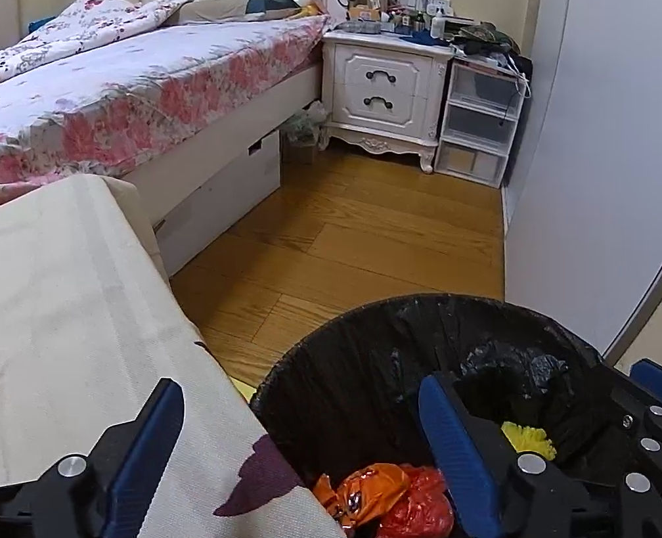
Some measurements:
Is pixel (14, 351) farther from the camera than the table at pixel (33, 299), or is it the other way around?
the table at pixel (33, 299)
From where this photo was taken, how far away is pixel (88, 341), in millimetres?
approx. 168 millimeters
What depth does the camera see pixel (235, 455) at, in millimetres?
approx. 136 millimeters
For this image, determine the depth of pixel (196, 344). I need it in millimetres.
approx. 175 millimeters
